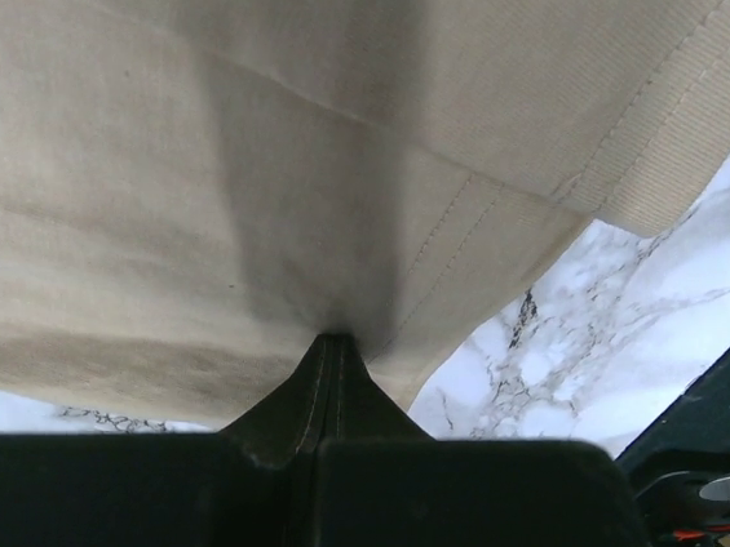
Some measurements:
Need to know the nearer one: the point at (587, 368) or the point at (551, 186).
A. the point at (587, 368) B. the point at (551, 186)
B
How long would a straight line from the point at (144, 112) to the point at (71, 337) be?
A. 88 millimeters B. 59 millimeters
A
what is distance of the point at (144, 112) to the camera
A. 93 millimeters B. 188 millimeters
A
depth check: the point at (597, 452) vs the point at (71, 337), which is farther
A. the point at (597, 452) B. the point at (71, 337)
B
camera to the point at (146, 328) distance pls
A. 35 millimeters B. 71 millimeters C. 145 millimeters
C
